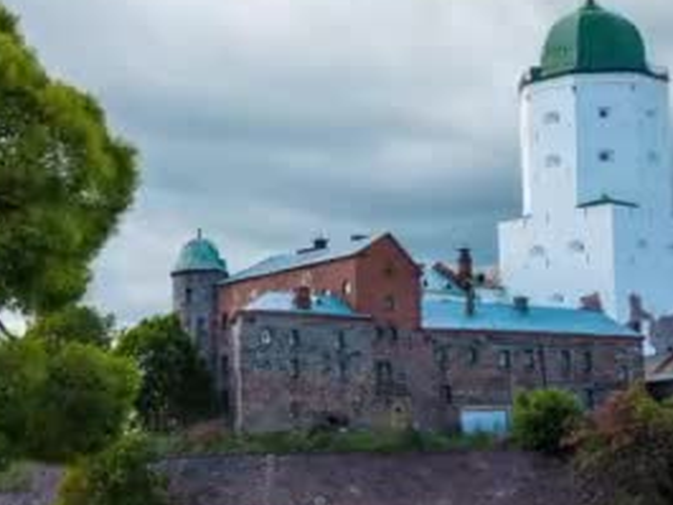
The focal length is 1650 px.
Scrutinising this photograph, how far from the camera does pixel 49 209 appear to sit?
2168 cm

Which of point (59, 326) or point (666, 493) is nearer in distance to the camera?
point (59, 326)

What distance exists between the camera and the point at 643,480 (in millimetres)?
63525

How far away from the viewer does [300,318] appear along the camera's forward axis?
246 ft

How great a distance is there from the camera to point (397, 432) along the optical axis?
228 ft

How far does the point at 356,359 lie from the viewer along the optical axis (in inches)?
3006

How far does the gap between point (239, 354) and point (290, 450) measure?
8486mm

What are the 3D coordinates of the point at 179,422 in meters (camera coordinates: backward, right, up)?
(-75.31, -7.20, -7.78)

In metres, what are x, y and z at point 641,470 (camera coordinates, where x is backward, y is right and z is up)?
(-63.12, 11.50, -8.26)

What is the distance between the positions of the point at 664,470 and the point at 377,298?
60.7 feet

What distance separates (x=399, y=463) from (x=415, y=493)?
1416mm

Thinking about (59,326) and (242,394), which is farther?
(242,394)

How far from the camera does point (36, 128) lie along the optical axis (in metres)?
21.7

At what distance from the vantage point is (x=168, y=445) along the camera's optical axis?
67373mm

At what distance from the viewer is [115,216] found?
24.4 m

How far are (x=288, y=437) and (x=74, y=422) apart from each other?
44711 millimetres

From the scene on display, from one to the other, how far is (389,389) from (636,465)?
57.1 feet

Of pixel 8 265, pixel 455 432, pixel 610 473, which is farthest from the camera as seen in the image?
pixel 455 432

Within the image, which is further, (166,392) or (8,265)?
(166,392)

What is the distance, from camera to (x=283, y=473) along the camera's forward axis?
2595 inches

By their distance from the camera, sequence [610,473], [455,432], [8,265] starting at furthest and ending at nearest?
[455,432]
[610,473]
[8,265]

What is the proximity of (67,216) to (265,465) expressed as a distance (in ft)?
147

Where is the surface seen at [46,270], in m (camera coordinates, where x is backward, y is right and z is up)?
(-21.97, -3.87, -0.24)
